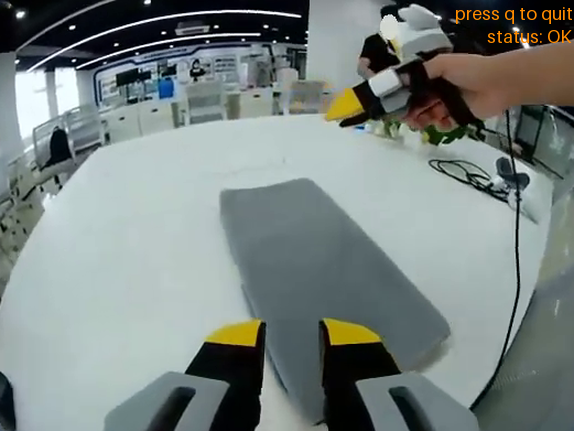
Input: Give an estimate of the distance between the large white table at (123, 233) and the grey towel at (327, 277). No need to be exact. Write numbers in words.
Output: three hundred thirty-eight millimetres
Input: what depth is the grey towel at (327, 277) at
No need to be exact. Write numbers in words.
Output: two hundred sixty-eight millimetres
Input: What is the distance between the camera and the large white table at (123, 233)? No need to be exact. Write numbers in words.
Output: three hundred thirty millimetres
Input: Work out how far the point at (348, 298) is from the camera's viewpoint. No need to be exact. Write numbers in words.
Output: two hundred forty millimetres
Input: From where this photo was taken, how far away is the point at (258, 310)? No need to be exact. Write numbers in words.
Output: two hundred thirty-one millimetres
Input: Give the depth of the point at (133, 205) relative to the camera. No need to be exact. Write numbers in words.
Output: four hundred millimetres
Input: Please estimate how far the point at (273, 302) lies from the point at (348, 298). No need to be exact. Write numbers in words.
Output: eighty-two millimetres
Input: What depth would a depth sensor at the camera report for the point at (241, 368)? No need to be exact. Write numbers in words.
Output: sixty-nine millimetres
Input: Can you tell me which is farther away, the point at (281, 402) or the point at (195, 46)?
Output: the point at (195, 46)
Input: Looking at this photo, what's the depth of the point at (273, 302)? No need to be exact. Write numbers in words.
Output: two hundred forty-one millimetres
